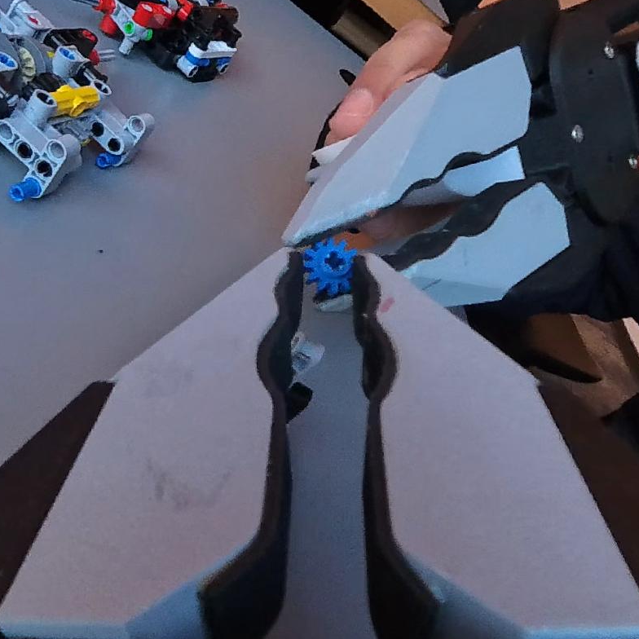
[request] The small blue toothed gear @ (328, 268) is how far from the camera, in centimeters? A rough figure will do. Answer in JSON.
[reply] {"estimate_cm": 15}
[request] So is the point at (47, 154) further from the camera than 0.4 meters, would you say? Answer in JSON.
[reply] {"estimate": false}
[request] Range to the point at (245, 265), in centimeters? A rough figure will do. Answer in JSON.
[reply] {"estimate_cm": 27}
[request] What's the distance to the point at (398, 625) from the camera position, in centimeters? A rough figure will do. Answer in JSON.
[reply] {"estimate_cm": 7}
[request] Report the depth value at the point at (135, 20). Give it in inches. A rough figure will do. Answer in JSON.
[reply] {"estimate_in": 12}
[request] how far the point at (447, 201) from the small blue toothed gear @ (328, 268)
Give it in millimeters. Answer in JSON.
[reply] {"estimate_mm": 111}
